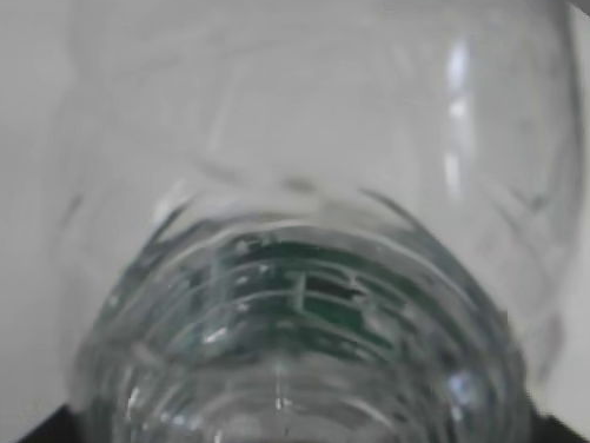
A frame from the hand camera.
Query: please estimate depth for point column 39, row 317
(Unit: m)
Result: 0.210
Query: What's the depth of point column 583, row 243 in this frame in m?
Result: 0.244
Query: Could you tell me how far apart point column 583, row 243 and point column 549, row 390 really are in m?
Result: 0.080
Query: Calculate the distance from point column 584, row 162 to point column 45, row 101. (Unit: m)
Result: 0.299
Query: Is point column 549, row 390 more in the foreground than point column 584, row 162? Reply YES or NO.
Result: YES.
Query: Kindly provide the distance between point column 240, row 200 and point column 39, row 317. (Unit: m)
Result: 0.101
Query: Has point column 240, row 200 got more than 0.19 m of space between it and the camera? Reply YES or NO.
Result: YES.
